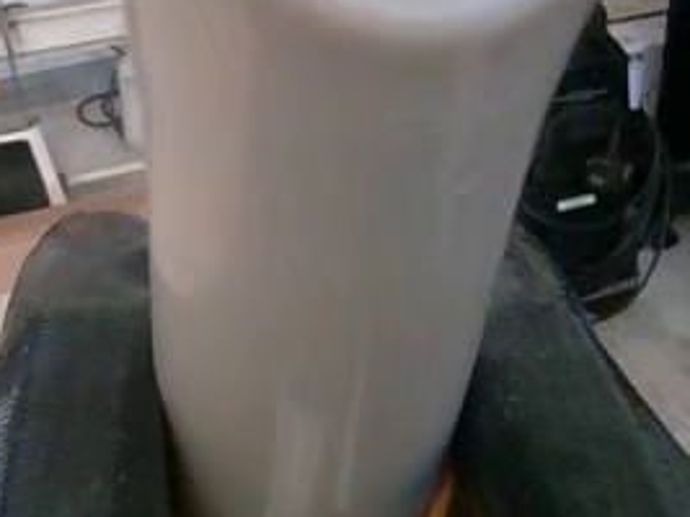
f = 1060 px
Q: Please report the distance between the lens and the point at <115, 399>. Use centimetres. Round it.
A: 6 centimetres
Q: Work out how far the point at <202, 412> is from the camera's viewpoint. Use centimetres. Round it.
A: 6 centimetres
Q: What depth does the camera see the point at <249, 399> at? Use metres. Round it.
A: 0.06 metres
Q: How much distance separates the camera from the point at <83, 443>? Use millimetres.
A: 61 millimetres
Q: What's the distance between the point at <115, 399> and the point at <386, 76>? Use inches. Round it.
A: 1 inch
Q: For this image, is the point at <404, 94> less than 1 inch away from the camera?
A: no
